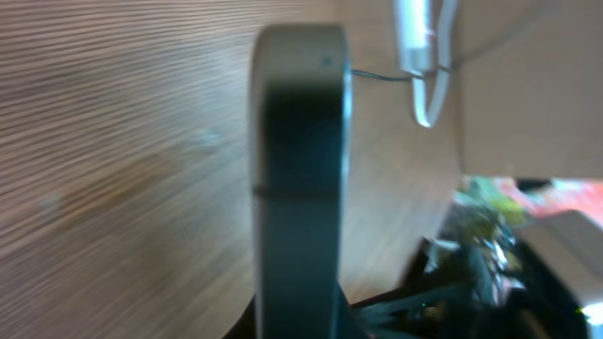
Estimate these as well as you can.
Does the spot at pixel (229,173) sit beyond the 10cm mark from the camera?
yep

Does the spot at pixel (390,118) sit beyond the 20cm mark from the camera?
yep

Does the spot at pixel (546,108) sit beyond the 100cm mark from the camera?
nope

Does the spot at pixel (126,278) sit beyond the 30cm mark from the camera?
nope

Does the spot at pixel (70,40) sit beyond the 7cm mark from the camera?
yep

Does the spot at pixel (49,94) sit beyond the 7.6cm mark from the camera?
yep

